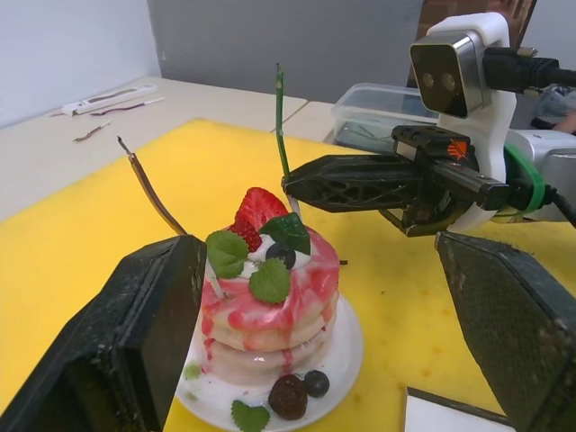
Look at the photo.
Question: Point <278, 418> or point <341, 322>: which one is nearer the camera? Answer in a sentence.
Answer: Comparing point <278, 418> and point <341, 322>, the smaller distance from the camera belongs to point <278, 418>.

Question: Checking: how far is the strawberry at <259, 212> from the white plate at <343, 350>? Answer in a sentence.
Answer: The estimated distance from the white plate at <343, 350> to the strawberry at <259, 212> is 9.1 centimetres.

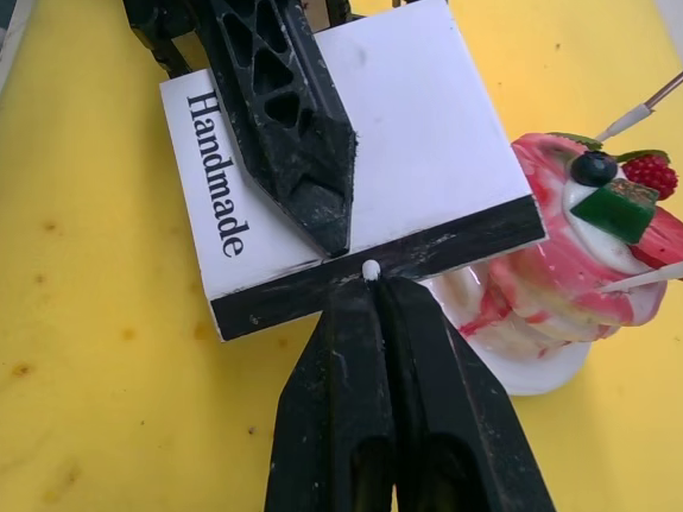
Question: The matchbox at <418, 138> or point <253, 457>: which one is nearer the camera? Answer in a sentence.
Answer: Comparing the matchbox at <418, 138> and point <253, 457>, the smaller distance from the camera belongs to the matchbox at <418, 138>.

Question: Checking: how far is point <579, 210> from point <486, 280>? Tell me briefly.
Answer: The estimated distance from point <486, 280> to point <579, 210> is 4.2 centimetres.

